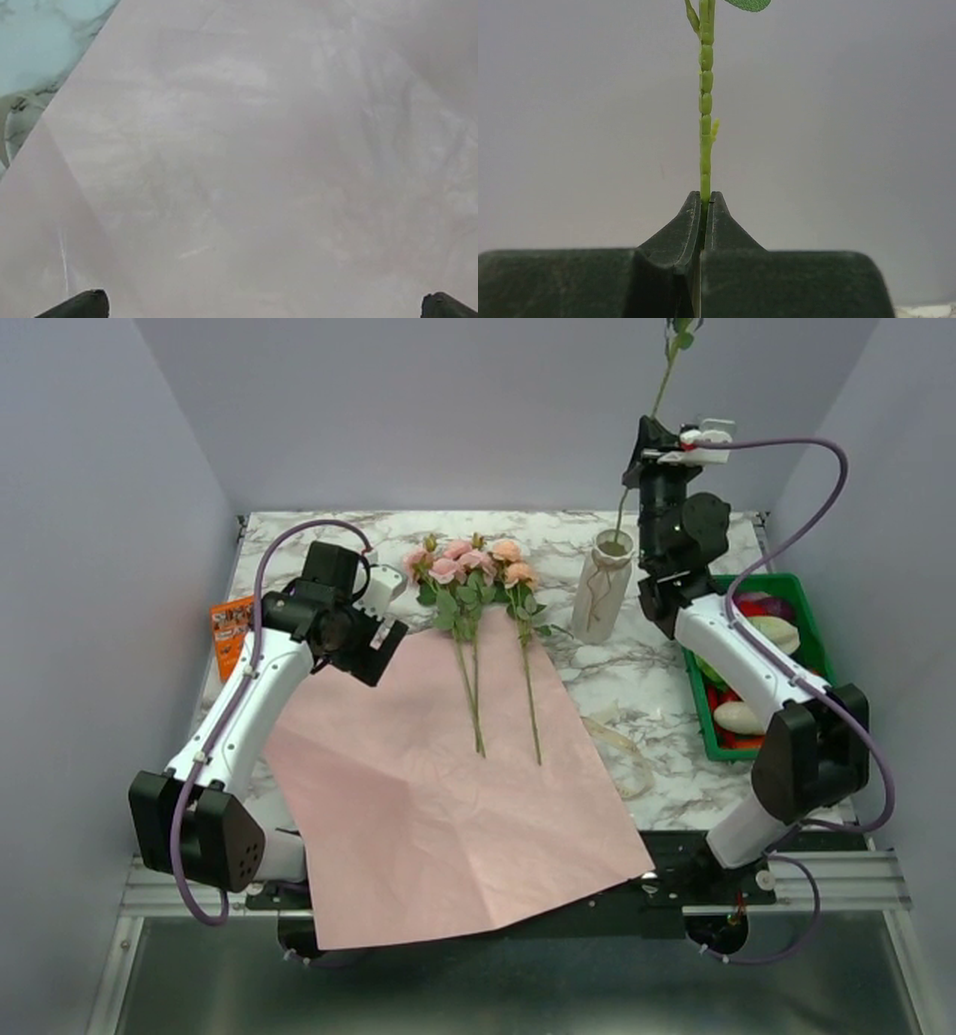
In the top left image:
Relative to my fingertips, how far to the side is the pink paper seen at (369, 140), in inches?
2.0in to the right.
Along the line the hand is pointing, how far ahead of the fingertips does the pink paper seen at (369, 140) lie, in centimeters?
About 14.3cm.
